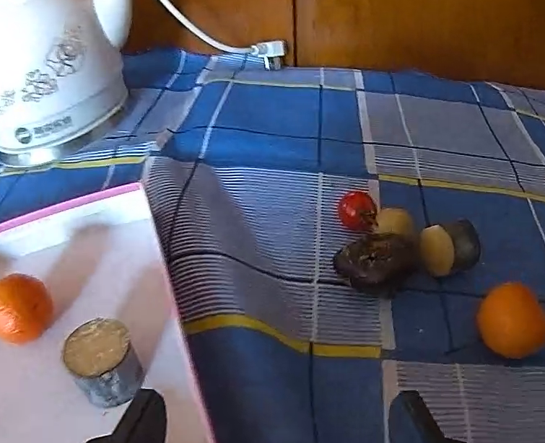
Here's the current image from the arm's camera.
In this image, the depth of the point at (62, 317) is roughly 23.5 centimetres.
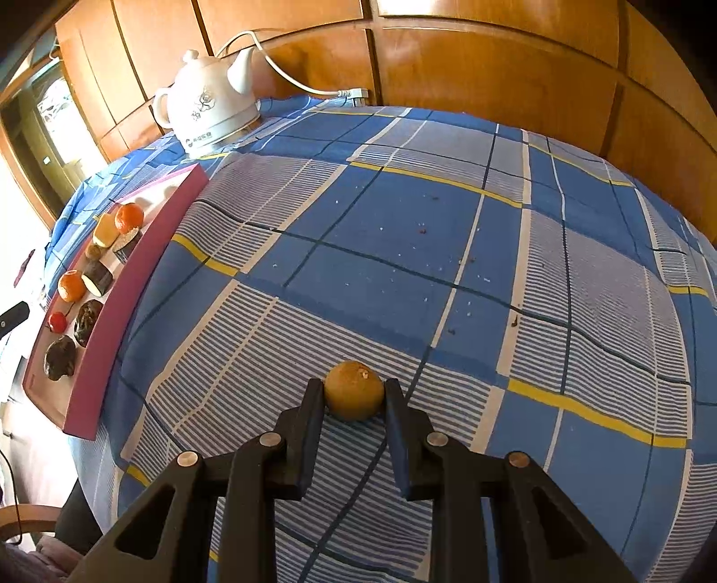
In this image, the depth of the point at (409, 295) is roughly 15.4 centimetres.
